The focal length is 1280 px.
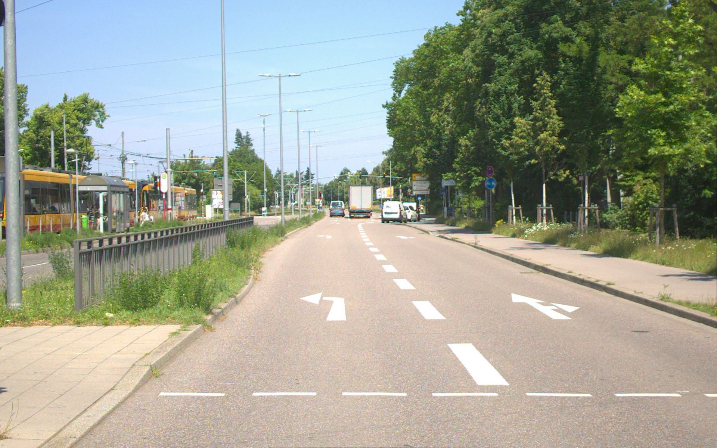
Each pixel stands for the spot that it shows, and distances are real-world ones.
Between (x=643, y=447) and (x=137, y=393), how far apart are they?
12.9 feet

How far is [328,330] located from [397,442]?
23.2 ft

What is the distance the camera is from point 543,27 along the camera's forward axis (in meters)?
62.4

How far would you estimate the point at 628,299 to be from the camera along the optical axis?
20.3 m

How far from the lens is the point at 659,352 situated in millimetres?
12956

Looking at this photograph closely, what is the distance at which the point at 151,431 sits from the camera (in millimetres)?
8445

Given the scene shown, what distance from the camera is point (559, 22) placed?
5919cm

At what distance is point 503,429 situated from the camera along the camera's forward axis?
8.52m

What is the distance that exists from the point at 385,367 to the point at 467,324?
4269mm

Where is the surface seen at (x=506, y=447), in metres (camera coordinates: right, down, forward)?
(0.93, 1.39, 7.86)

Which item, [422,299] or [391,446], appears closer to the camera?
[391,446]

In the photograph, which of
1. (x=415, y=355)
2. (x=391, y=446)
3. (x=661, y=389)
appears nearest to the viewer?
(x=391, y=446)

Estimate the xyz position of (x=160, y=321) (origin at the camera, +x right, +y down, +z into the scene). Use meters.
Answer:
(-2.26, 1.17, 14.76)

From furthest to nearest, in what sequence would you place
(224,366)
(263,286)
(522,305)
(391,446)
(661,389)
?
1. (263,286)
2. (522,305)
3. (224,366)
4. (661,389)
5. (391,446)

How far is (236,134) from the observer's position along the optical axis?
4175 cm

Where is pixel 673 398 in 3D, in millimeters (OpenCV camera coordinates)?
(2456, 1382, 9910)

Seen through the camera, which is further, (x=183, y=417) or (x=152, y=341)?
(x=152, y=341)

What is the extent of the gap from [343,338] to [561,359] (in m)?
2.77

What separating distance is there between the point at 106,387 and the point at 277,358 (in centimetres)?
258

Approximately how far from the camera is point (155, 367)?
35.6 feet

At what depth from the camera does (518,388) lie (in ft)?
34.2

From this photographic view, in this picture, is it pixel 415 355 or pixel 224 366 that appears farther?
pixel 415 355

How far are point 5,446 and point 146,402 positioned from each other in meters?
2.05
